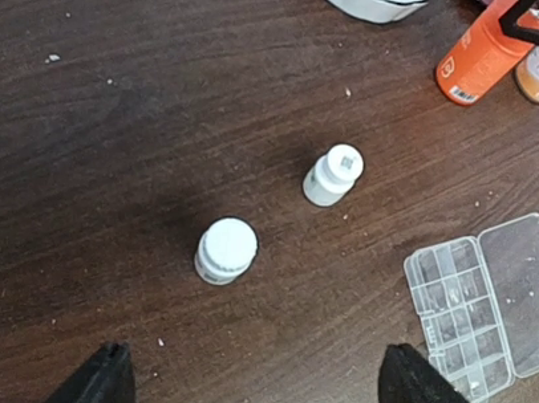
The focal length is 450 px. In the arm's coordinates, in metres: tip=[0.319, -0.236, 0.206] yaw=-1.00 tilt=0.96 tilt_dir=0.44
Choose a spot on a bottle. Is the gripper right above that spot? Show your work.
Bottle: at (337, 170)
Where the gripper would land: (201, 369)
Offset right in the picture ≈ 0.079 m
Offset up in the picture ≈ 0.125 m
Picture right, in the arm's axes = (cos(yaw), sin(yaw)) = (cos(-1.00), sin(-1.00)) = (0.540, -0.841)
Picture up, in the arm's axes = (-sin(yaw), cos(yaw)) = (0.841, 0.540)
Move = offset right * picture right + offset up * picture up = 0.079 * (0.540, -0.841) + 0.125 * (0.841, 0.540) = (0.148, 0.001) m
New position = tip + move = (0.319, -0.236) + (0.148, 0.001) = (0.467, -0.235) m
Distance to move = sqrt(0.148^2 + 0.001^2) = 0.148 m
Lined up (within 0.02 m)? 0.148 >= 0.02, so no
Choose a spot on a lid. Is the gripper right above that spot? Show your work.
Lid: at (523, 264)
Where the gripper would land: (201, 369)
Offset right in the picture ≈ 0.278 m
Offset up in the picture ≈ 0.072 m
Picture right, in the arm's axes = (cos(yaw), sin(yaw)) = (cos(-1.00), sin(-1.00)) = (0.540, -0.841)
Picture up, in the arm's axes = (-sin(yaw), cos(yaw)) = (0.841, 0.540)
Move = offset right * picture right + offset up * picture up = 0.278 * (0.540, -0.841) + 0.072 * (0.841, 0.540) = (0.211, -0.195) m
New position = tip + move = (0.319, -0.236) + (0.211, -0.195) = (0.530, -0.431) m
Distance to move = sqrt(0.211^2 + (-0.195)^2) = 0.287 m
Lined up (within 0.02 m)? 0.287 >= 0.02, so no
